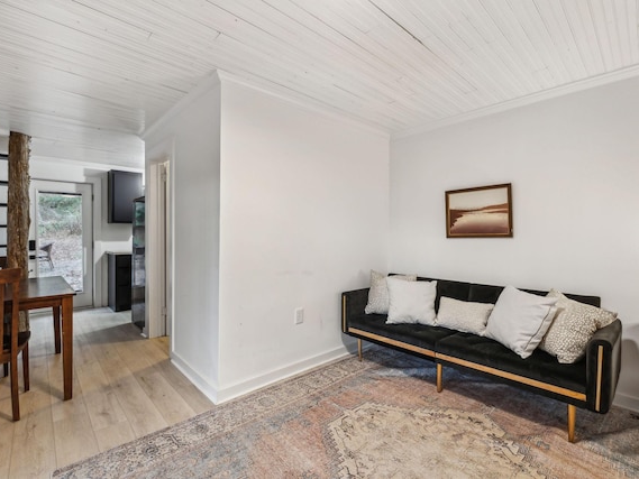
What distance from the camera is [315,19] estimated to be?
67.2 inches

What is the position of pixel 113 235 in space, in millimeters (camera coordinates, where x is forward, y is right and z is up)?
(5279, -3422, 73)

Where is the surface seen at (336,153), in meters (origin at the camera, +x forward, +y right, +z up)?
(3.13, 0.15, 0.83)

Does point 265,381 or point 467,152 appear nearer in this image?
point 265,381

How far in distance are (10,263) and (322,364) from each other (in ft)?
11.4

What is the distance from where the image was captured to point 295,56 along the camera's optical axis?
207 cm

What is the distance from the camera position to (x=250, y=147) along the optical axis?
2.45m

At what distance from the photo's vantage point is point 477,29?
1.85 m

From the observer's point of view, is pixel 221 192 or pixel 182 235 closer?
pixel 221 192

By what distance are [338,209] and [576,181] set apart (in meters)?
1.89

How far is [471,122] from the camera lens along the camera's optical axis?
315cm

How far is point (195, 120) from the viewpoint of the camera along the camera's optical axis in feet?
8.50

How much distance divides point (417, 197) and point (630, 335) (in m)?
1.98

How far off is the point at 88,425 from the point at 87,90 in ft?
7.89

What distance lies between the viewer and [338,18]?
5.59 ft

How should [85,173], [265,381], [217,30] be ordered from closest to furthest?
[217,30]
[265,381]
[85,173]

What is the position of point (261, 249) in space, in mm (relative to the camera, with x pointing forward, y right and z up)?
(2534, -462, -80)

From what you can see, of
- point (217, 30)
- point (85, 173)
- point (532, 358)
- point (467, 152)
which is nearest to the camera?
point (217, 30)

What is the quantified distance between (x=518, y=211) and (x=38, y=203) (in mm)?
6092

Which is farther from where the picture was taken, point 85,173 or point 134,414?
point 85,173

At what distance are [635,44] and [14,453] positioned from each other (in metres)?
4.29

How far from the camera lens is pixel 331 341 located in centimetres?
313

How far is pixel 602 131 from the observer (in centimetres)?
248
